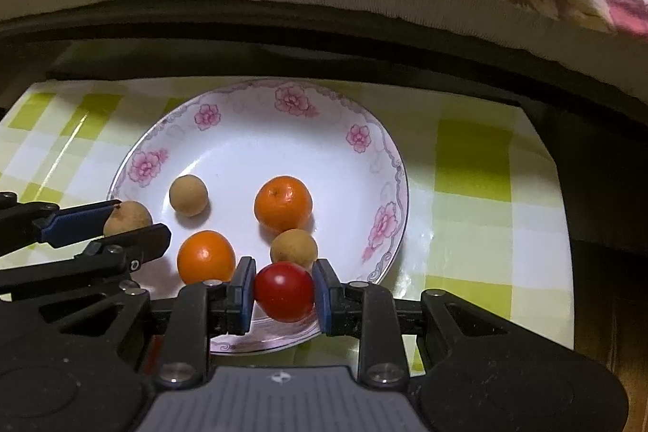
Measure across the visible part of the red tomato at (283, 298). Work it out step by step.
Physical size ≈ 2.3 cm
Opposite edges: (283, 262), (283, 322)
Apparent size = 322 - 262 = 60 px
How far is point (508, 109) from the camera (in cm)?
19.8
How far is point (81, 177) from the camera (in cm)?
26.5
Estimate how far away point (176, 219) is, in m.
0.22
